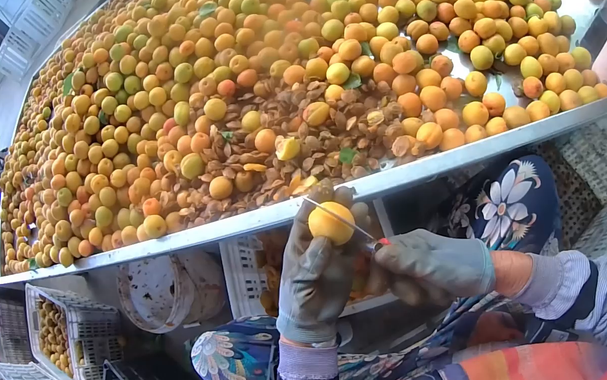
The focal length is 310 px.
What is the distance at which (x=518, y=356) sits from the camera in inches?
8.70

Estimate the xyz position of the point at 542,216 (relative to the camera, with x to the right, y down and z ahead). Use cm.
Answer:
(29.6, 4.2, 30.4)

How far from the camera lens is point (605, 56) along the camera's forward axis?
27.2 cm

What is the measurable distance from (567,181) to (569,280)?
0.644 meters

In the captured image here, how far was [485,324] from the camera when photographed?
12.34 inches

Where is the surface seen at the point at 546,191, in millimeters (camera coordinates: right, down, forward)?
(302, 9, 302)

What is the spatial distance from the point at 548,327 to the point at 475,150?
23.5cm

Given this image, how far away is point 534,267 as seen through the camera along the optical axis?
23.3 cm

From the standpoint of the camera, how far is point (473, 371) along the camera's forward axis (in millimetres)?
234

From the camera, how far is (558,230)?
0.305 m

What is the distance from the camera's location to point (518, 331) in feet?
0.957

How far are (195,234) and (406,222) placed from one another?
1.773ft

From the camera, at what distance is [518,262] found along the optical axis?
0.782 ft

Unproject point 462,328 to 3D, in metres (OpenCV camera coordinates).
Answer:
(0.196, 0.186, 0.333)

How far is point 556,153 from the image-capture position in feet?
2.137

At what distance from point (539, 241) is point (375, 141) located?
0.882 ft

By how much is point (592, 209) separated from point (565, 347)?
72.5 centimetres

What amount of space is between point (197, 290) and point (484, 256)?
2.678ft
